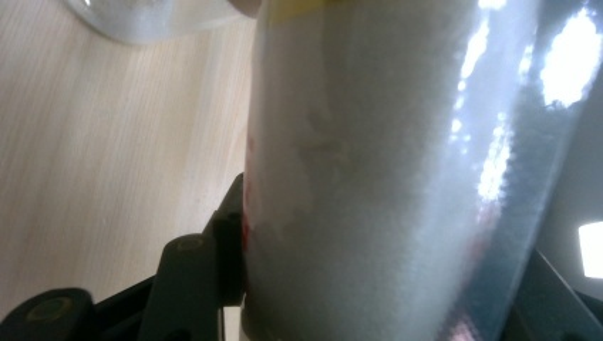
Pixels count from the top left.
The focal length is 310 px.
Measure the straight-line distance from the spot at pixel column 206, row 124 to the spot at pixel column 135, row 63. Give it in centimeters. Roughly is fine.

7 cm

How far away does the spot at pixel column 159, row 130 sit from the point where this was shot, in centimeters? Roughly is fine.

19 cm

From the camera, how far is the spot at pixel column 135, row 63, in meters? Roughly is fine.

0.17 m

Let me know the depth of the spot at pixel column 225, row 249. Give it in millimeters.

80 mm

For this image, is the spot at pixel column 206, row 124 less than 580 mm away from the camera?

yes

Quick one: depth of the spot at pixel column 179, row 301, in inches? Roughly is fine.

2 in

